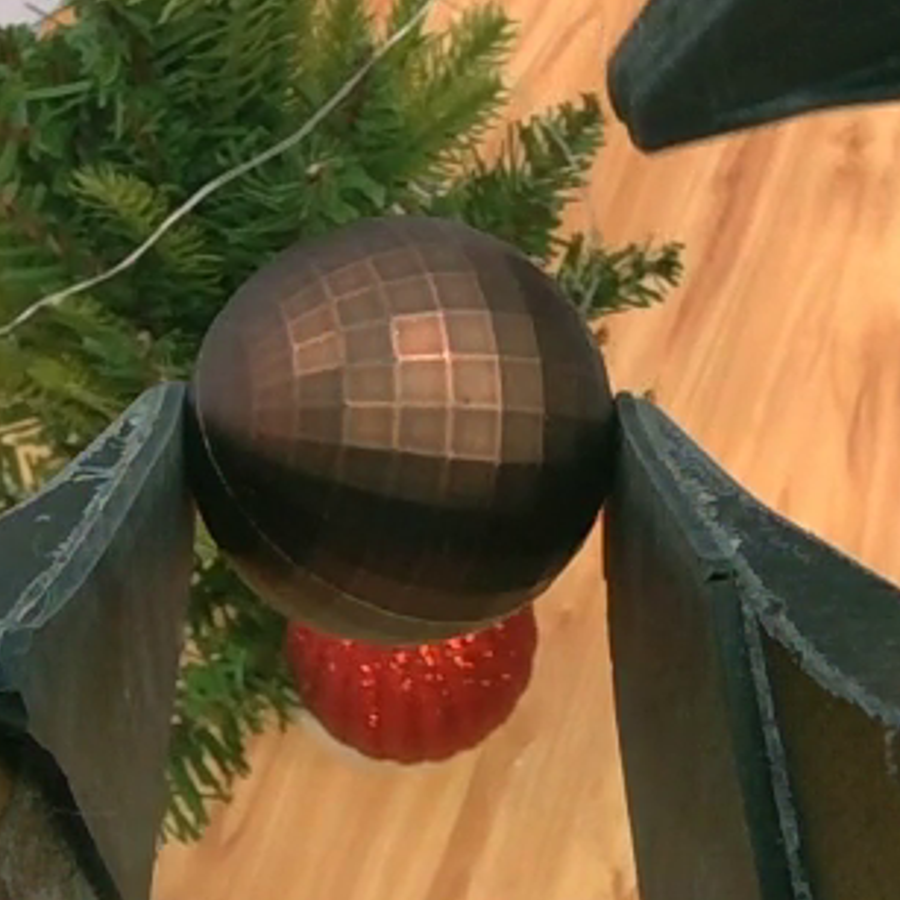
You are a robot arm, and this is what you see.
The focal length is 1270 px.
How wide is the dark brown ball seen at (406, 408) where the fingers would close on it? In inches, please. 1.7
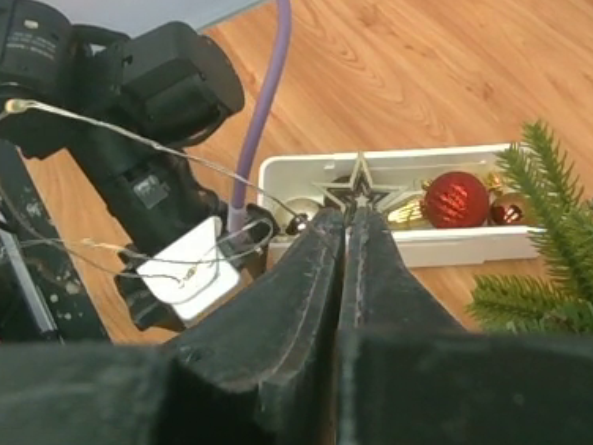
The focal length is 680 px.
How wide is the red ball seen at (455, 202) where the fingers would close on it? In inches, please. 2.3
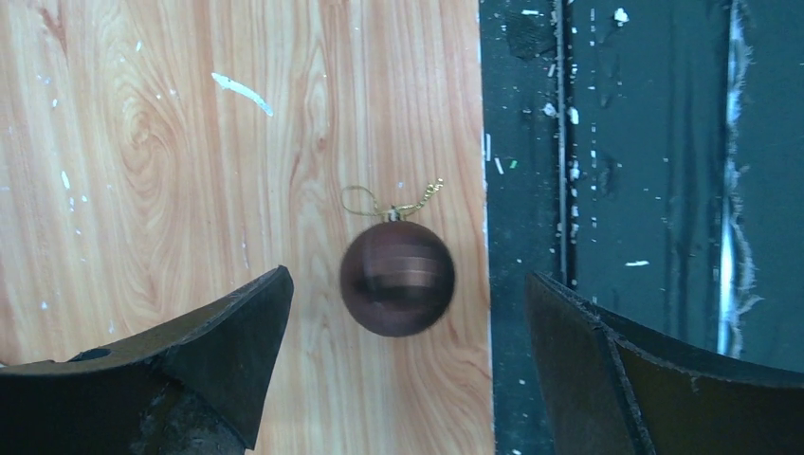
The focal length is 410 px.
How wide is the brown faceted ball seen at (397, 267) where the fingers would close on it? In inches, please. 1.9
